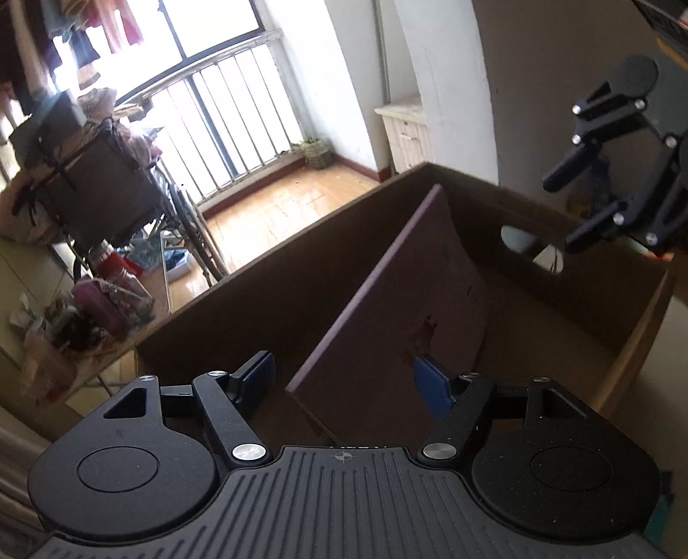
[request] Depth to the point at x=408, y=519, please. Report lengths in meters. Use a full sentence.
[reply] From the lens, the point at x=408, y=519 is about 0.044 meters away.
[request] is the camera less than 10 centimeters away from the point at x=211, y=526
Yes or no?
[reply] yes
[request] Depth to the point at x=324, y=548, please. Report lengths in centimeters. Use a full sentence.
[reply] The point at x=324, y=548 is at a depth of 3.8 centimeters.
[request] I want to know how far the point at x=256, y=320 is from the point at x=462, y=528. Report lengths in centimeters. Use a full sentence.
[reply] The Euclidean distance from the point at x=256, y=320 to the point at x=462, y=528 measures 29.3 centimeters.
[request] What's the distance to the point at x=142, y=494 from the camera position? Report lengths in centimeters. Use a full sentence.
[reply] The range from the camera to the point at x=142, y=494 is 4.3 centimeters.
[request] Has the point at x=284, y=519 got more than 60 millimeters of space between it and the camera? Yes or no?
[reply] no
